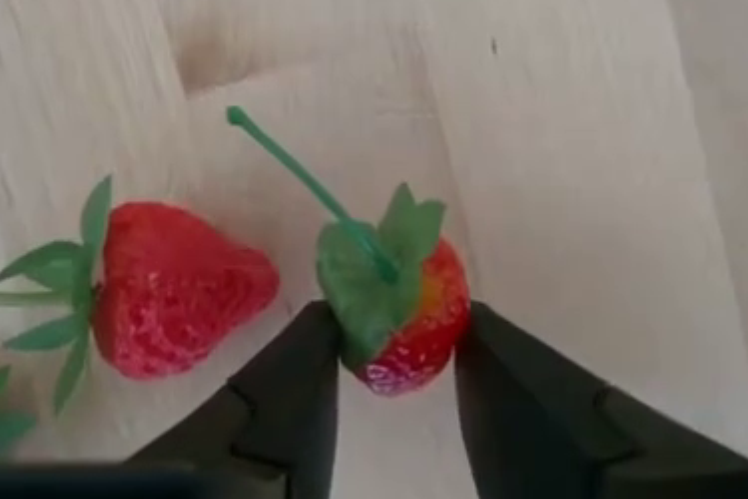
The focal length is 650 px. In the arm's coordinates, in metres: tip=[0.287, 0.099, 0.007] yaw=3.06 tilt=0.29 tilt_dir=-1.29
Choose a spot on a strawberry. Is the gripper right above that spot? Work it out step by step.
Strawberry: at (393, 310)
Where the gripper would land: (402, 333)
Offset right in the image ≈ -0.002 m
Offset up in the image ≈ 0.007 m
Image right, in the arm's axes = (cos(yaw), sin(yaw)) = (cos(3.06), sin(3.06)) = (-0.997, 0.082)
Image up, in the arm's axes = (-sin(yaw), cos(yaw)) = (-0.082, -0.997)
Move = offset right × image right + offset up × image up = -0.002 × (-0.997, 0.082) + 0.007 × (-0.082, -0.997) = (0.001, -0.007) m
Target = tip + move = (0.287, 0.099) + (0.001, -0.007) = (0.288, 0.092) m
Length of the move = √(0.001² + (-0.007)²) = 0.007 m
Lined up (within 0.02 m)? 0.007 < 0.02, so yes
